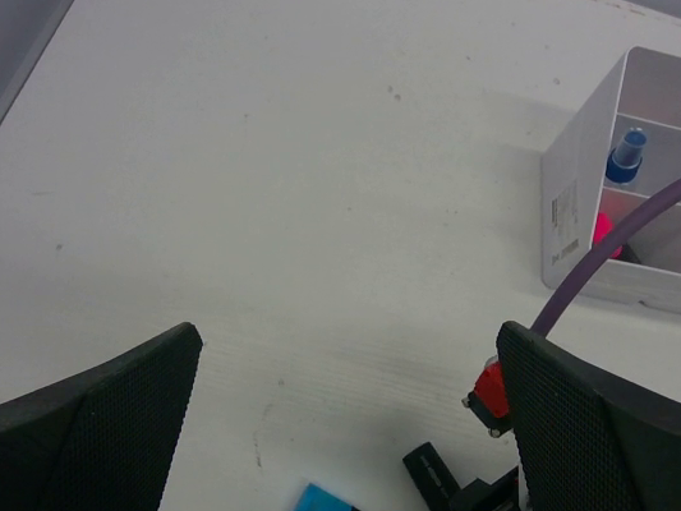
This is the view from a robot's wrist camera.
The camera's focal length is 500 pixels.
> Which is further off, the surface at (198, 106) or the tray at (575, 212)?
That would be the surface at (198, 106).
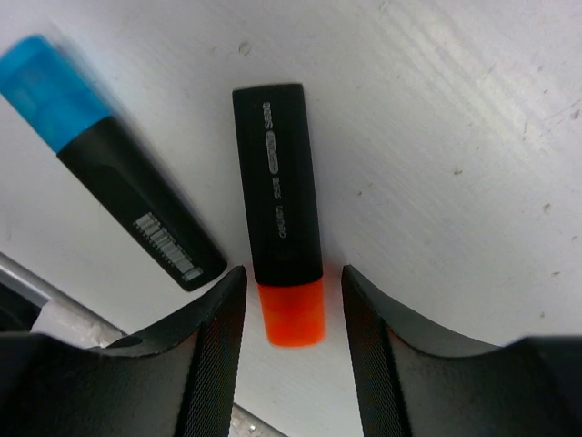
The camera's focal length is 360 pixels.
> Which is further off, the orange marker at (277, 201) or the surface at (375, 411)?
That would be the orange marker at (277, 201).
